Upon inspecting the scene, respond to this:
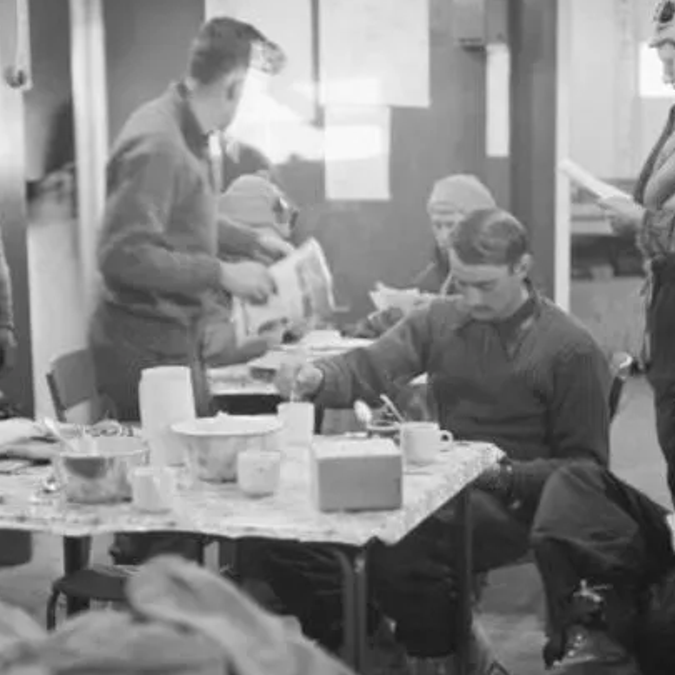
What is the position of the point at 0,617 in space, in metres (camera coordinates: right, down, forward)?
(-0.42, 0.35, 2.38)

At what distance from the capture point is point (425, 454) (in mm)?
4290

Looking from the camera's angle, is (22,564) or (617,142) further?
(617,142)

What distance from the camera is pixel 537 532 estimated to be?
382 centimetres

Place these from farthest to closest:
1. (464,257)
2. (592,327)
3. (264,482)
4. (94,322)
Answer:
(592,327) > (94,322) > (464,257) > (264,482)

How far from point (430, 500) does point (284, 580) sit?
2.64 ft

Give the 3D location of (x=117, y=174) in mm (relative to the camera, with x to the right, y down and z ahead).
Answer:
(-639, -474, 5623)

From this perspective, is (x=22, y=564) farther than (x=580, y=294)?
No

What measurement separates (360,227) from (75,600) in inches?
176

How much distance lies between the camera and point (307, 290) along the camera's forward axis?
21.5ft

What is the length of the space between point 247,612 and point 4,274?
377cm

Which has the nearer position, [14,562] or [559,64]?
[14,562]

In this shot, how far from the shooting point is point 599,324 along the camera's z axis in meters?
10.9

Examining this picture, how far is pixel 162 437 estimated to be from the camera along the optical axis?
169 inches

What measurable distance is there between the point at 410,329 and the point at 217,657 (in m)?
2.89

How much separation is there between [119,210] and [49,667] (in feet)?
11.6

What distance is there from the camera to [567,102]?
29.0 ft

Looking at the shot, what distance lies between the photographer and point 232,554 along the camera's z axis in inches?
217

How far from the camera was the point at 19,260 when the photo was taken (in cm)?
726

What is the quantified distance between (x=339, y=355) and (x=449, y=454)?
777 millimetres

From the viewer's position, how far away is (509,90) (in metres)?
8.74

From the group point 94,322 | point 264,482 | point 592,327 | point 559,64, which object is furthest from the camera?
point 592,327

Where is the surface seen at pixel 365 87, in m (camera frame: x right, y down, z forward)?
(0.13, -1.16, 8.92)
